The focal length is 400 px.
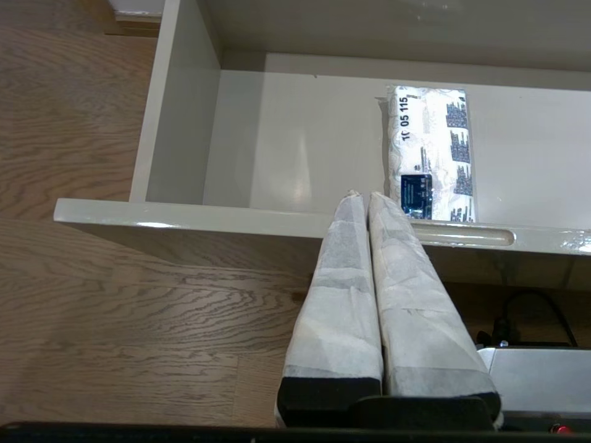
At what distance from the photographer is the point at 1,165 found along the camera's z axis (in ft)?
3.354

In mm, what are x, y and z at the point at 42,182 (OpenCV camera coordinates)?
(-592, -91, 998)

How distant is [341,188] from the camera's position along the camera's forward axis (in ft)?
1.698

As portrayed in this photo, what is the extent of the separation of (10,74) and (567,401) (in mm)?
1399

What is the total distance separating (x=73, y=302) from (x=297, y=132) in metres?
0.681

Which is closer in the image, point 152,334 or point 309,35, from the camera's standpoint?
point 309,35

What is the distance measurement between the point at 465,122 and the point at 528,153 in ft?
0.335

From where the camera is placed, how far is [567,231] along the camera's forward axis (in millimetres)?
277

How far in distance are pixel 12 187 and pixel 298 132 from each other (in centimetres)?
81.3

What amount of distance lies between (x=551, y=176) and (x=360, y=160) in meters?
0.250

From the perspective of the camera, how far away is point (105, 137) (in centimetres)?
101.6

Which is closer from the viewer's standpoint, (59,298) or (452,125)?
(452,125)

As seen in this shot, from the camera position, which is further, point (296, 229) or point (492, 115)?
point (492, 115)

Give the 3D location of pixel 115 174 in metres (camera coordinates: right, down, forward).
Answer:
(-0.419, -0.110, 0.987)

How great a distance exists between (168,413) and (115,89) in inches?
30.56

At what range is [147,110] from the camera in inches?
15.30

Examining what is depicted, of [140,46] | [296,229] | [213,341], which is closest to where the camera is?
[296,229]

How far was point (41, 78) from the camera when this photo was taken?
1076mm

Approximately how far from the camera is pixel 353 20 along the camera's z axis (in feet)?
1.613

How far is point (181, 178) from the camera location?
1.477 ft

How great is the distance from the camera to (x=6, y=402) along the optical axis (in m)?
0.878

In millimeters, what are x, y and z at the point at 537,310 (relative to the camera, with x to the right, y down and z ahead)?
(527, 192, 824)

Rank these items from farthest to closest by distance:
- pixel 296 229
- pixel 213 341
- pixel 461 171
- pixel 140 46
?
pixel 140 46
pixel 213 341
pixel 461 171
pixel 296 229
